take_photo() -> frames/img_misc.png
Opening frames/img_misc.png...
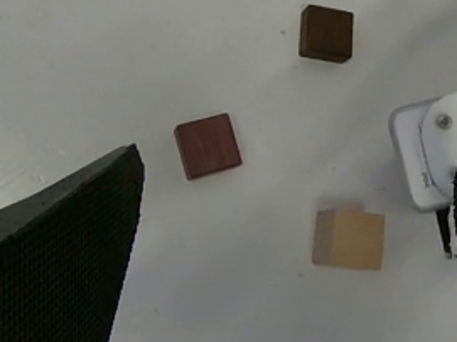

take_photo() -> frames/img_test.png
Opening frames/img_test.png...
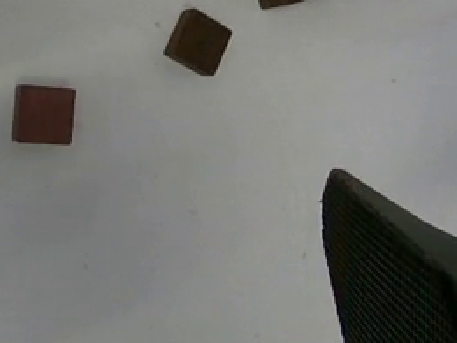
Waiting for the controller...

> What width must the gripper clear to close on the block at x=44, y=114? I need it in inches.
1.2 inches
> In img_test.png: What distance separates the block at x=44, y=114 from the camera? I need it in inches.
14.0 inches
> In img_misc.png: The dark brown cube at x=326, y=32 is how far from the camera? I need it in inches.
15.6 inches
